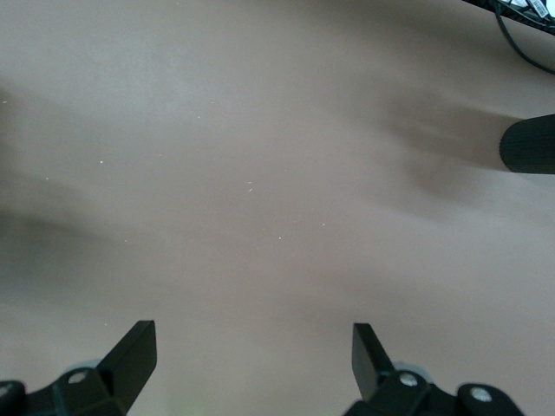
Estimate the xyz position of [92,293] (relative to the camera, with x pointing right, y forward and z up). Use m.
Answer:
(-0.353, 0.627, -0.158)

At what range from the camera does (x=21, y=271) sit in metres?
0.618

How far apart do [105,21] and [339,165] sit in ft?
1.537

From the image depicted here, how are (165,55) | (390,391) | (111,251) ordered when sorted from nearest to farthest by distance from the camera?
(390,391)
(165,55)
(111,251)

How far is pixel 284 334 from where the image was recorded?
25.41 inches

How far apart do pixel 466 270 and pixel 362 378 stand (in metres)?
0.603

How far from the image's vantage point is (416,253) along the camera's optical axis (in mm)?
627

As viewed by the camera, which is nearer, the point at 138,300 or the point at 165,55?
the point at 165,55

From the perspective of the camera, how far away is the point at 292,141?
1.948 feet

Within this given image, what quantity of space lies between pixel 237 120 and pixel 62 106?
30.6 centimetres

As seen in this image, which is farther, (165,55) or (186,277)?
(186,277)

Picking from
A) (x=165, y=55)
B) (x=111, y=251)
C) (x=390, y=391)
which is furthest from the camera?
(x=111, y=251)

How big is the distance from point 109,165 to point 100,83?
142mm

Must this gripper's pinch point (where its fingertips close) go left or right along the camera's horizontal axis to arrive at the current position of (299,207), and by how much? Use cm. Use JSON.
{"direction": "right", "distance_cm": 4.7}

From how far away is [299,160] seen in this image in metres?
0.599

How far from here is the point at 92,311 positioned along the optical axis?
63.2 centimetres

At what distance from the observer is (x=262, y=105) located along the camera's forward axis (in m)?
0.584

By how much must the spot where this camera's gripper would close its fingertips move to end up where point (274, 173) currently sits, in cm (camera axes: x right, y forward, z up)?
(0.2, 43.7, 12.3)

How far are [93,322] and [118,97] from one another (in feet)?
1.385

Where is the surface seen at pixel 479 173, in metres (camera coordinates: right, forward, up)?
(0.365, 0.607, 0.065)

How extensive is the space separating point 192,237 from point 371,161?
35.3 centimetres

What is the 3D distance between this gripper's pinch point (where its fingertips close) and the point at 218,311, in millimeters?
502

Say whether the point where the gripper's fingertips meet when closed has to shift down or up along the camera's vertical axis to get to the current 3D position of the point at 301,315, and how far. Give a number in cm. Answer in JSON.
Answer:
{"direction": "down", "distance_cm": 14.2}

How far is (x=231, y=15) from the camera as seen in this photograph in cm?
56.3

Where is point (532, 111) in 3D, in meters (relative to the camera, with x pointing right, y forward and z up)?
(0.450, 0.593, 0.175)

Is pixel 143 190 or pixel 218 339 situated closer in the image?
pixel 143 190

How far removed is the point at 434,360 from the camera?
0.658m
